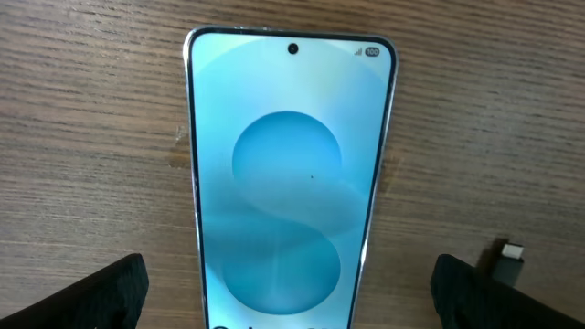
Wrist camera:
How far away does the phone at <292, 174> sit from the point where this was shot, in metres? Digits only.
0.115

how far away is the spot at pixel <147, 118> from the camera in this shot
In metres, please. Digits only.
0.112

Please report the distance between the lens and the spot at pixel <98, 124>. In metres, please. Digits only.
0.112

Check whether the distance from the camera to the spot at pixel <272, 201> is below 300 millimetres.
Yes

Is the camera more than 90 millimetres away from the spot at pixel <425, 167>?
Yes

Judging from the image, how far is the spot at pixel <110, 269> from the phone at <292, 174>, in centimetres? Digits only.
6.6

